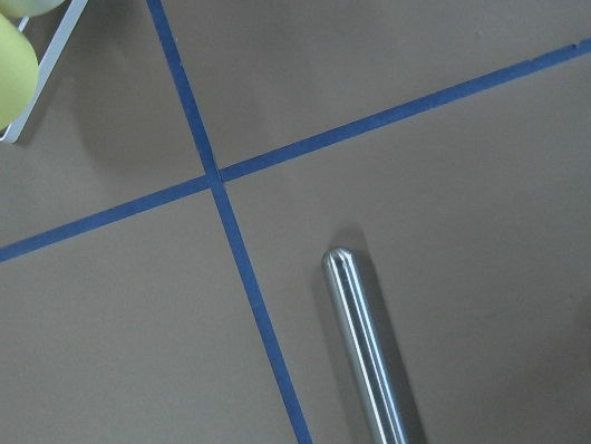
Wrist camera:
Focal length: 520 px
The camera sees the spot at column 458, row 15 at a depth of 35.2 cm.
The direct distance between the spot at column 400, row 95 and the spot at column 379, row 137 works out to 3.3 cm.
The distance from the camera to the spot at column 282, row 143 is 36.2 cm.
